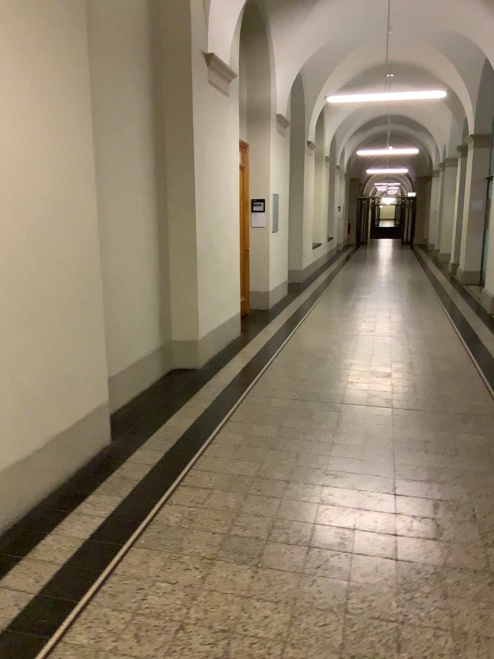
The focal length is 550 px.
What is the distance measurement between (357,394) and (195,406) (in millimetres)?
1393

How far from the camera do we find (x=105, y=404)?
12.4 ft

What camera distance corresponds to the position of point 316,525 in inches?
108

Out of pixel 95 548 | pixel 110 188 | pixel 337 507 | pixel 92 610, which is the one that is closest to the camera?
pixel 92 610

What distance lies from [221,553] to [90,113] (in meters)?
2.58

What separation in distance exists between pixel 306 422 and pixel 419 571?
1744 mm

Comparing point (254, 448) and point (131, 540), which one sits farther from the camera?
point (254, 448)

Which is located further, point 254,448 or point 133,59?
point 133,59

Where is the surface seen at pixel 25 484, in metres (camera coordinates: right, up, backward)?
(-1.13, -0.83, -2.82)

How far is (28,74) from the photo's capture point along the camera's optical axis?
2.71 m

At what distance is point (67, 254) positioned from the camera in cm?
312

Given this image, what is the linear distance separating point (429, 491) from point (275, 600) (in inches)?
48.9

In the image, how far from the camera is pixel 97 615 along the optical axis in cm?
213

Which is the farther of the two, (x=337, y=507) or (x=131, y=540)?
(x=337, y=507)

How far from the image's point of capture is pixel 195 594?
2246 millimetres

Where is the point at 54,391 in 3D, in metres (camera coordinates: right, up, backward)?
(-1.08, -0.39, -3.07)

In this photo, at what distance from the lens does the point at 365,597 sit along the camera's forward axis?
7.32 feet

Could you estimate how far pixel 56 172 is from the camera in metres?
2.97

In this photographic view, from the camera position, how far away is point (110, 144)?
161 inches

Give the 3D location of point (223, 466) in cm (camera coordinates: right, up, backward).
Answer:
(-14, -89, -339)

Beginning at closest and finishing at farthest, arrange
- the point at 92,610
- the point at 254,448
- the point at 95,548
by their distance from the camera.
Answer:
1. the point at 92,610
2. the point at 95,548
3. the point at 254,448

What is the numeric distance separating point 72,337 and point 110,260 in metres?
1.04

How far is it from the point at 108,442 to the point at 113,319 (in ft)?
3.24
